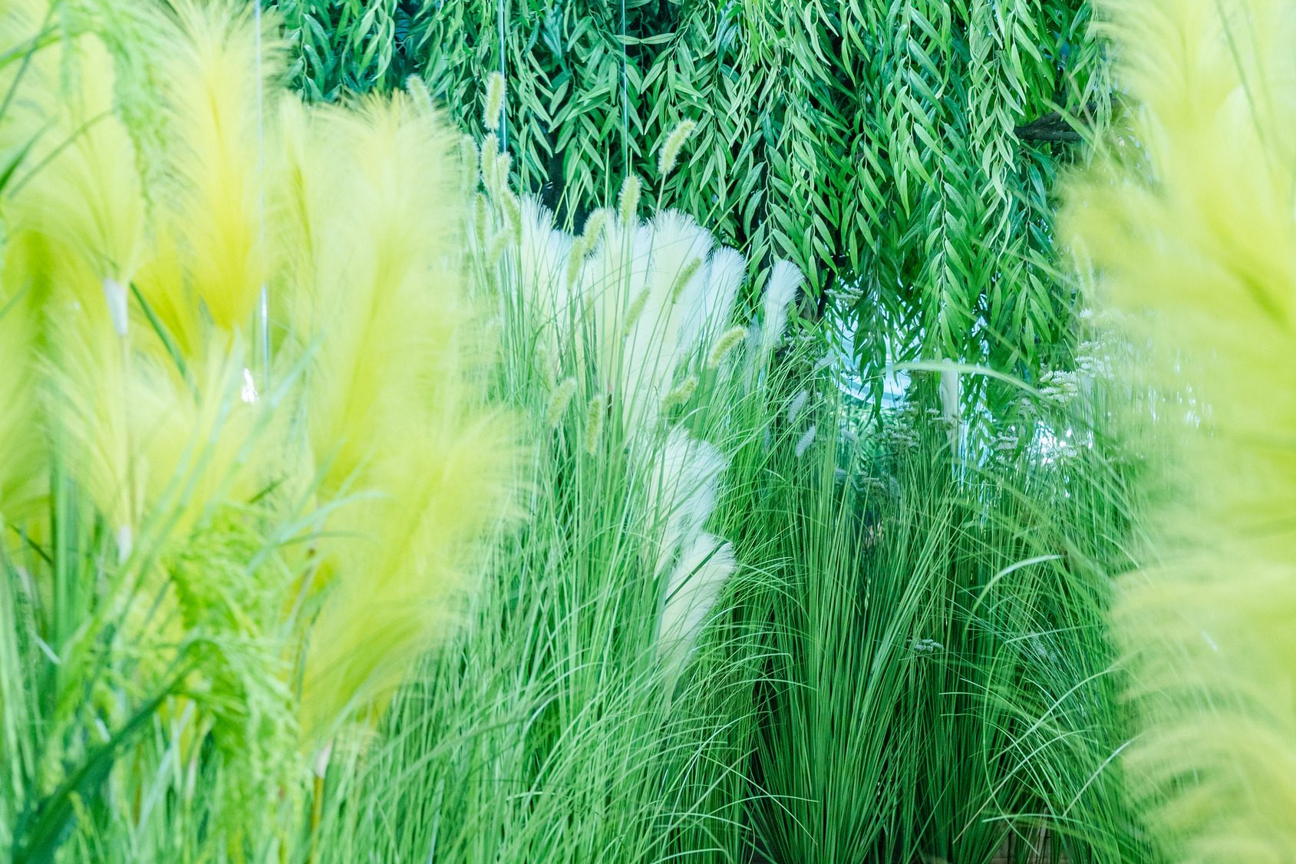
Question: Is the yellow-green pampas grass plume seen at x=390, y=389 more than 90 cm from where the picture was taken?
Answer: Yes

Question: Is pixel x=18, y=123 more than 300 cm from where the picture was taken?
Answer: No

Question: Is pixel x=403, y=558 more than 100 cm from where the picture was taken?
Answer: Yes

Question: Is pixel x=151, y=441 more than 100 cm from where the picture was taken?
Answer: Yes

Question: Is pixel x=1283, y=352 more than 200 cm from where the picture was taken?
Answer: No

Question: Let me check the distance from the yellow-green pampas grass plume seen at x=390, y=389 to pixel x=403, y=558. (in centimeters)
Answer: My estimate is 15.9 cm.

